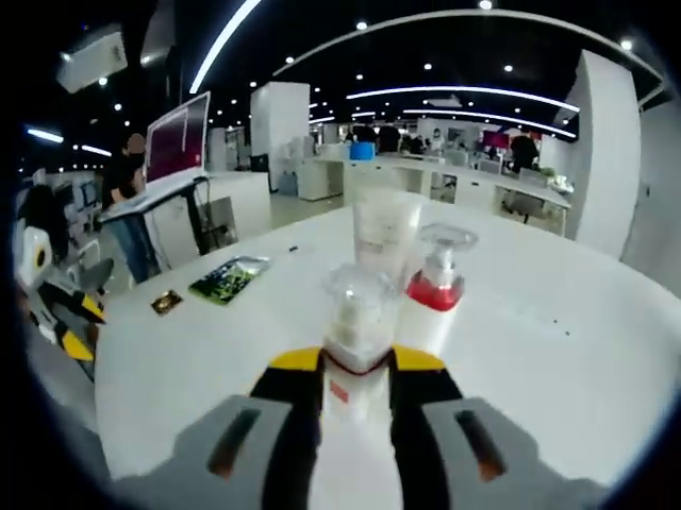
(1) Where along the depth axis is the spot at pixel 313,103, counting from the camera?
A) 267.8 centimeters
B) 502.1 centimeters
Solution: B
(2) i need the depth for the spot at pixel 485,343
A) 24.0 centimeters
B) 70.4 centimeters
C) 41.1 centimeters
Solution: A
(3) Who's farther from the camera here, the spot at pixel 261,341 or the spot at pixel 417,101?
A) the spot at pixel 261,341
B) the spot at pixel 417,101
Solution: B
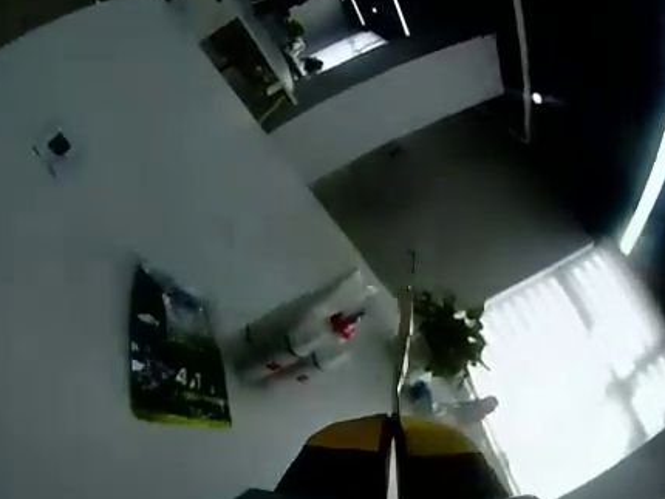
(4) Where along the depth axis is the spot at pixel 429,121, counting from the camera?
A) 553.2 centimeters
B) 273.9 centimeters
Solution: B
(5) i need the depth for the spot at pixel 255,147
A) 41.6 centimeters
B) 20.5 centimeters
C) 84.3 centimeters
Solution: C
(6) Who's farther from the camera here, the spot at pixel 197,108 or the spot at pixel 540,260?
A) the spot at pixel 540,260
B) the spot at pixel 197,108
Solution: A
